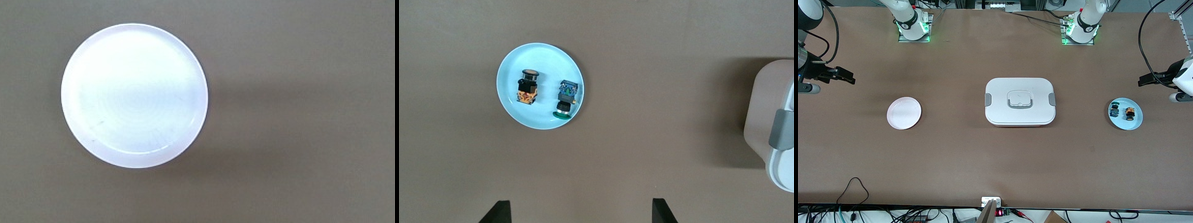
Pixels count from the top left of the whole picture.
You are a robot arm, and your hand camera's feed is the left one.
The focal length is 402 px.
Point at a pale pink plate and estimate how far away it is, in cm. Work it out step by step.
Location: (134, 95)
Opposite edges: (82, 43), (186, 148)
Size in the image = √((186 − 82)² + (148 − 43)²) = 148 px
Actual size ≈ 18.5 cm
Depth = focal length × actual size ÷ size in the image = 402 × 18.5 ÷ 148 = 50.2 cm
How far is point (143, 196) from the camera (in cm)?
55.3
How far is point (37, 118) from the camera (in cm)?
52.9
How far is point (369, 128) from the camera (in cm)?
53.1
